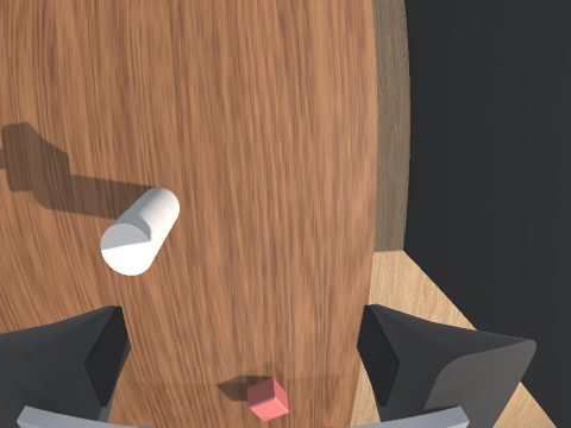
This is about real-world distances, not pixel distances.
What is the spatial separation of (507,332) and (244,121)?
1.976 ft

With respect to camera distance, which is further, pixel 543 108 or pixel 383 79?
pixel 383 79

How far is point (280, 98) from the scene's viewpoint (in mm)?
216

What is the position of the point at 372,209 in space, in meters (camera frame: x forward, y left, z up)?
(0.247, -0.064, 0.003)

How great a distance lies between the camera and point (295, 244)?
0.817 feet

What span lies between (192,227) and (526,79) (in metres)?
0.547

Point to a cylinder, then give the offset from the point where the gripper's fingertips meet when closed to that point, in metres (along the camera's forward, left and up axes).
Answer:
[140,232], offset (0.053, 0.057, 0.028)

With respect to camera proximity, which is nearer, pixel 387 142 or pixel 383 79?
pixel 383 79

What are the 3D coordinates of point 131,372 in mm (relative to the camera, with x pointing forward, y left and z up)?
(274, 140, -149)

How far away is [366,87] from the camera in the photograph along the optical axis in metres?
0.219

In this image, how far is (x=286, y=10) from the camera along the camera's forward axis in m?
0.197

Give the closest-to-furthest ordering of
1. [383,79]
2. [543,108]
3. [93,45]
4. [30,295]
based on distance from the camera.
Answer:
[93,45] → [30,295] → [543,108] → [383,79]

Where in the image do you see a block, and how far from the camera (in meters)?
[268, 400], 0.265 meters

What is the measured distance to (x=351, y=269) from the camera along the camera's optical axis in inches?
10.27

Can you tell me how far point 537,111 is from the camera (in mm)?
426

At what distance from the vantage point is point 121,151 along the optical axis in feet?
0.702

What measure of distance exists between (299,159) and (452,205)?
616 mm

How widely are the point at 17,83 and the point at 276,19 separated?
0.194m

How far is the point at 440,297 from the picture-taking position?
1.096m
